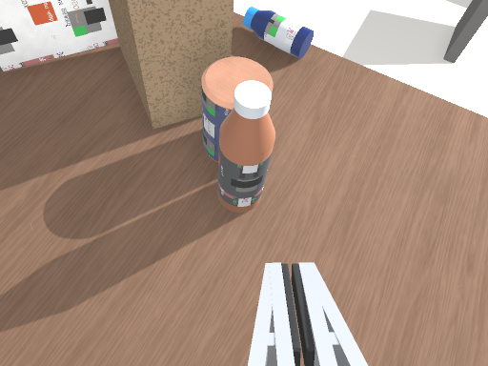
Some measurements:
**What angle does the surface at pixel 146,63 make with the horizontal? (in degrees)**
About 89°

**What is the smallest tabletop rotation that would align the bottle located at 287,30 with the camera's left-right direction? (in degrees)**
About 33°

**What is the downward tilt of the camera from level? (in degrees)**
About 59°

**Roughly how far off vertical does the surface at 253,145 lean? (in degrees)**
About 21°

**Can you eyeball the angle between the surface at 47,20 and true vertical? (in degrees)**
About 0°

